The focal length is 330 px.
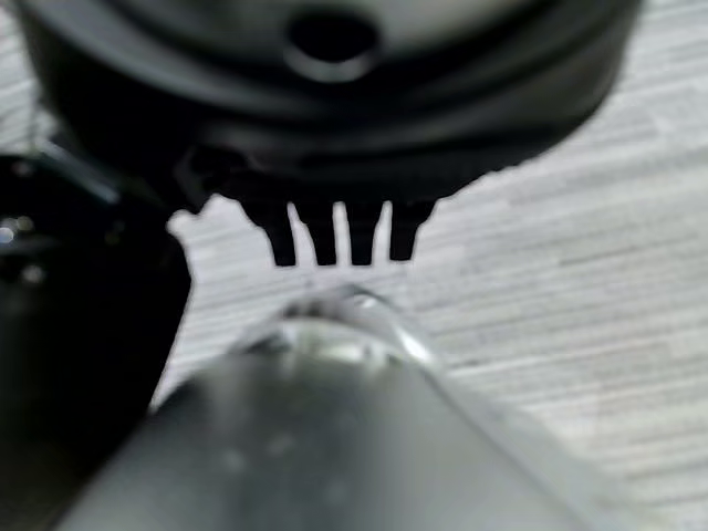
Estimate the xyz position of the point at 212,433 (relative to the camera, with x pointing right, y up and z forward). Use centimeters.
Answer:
(-5.1, -5.7, 12.2)

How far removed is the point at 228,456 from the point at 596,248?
0.698 meters

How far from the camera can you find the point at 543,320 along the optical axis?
1.948 ft

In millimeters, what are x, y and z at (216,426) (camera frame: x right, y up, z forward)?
(-52, -57, 126)

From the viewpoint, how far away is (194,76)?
1.87 inches

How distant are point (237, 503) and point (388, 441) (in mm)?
88

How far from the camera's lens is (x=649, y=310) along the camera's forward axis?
1.899 ft

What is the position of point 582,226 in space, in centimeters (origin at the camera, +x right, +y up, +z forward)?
(42.3, 9.4, 61.5)

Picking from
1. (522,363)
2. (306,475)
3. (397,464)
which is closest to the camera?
(306,475)

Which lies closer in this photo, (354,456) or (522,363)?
(354,456)

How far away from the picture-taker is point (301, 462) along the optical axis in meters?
0.132

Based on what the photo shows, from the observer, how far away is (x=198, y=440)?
11.5 cm

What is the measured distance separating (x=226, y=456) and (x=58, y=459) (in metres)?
0.068

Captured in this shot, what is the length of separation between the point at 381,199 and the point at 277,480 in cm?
10.6

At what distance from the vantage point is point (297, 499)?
0.389 feet

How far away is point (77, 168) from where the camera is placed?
55 mm

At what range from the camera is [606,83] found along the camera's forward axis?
6.3 cm

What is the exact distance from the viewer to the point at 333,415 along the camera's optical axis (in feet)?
0.558

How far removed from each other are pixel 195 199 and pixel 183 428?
0.276 ft

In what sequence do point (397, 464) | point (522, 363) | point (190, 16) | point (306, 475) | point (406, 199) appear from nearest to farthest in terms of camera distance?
1. point (190, 16)
2. point (406, 199)
3. point (306, 475)
4. point (397, 464)
5. point (522, 363)

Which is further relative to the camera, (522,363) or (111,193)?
(522,363)
